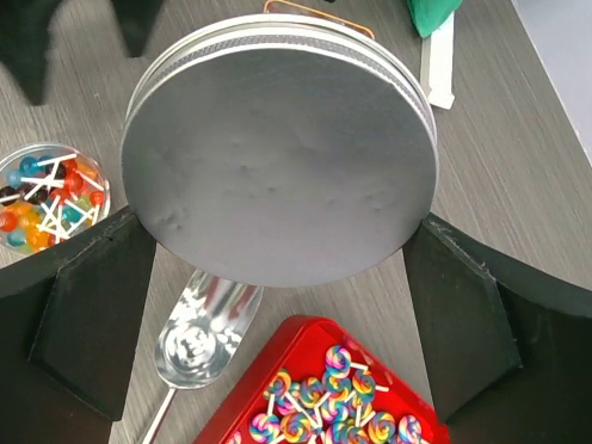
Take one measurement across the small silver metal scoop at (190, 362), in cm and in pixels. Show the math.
Actual size ≈ 5.2 cm
Edge pixels: (156, 344), (216, 376)
Apparent size = √((216 − 156)² + (376 − 344)²) = 68 px
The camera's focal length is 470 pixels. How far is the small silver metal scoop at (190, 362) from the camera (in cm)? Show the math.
Distance = focal length × actual size ÷ apparent size = 470 × 5.2 ÷ 68 = 35.9 cm
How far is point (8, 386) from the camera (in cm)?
7.0
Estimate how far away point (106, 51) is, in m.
0.424
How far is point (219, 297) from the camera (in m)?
0.383
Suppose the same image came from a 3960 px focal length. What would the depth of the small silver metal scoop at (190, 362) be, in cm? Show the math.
Distance = focal length × actual size ÷ apparent size = 3960 × 5.2 ÷ 68 = 302.8 cm
